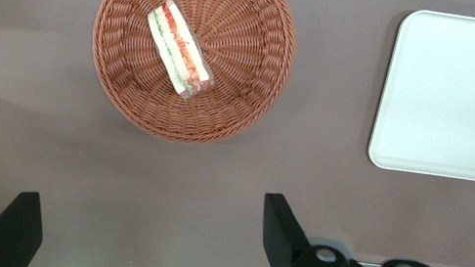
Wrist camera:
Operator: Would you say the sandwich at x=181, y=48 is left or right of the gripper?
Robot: right
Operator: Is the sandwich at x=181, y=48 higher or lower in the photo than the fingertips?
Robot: higher
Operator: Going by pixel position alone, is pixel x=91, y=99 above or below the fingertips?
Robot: above
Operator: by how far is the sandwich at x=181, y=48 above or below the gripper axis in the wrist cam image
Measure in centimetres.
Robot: up by 3.3cm
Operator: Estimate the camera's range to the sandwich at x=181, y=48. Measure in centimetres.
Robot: 51.1cm
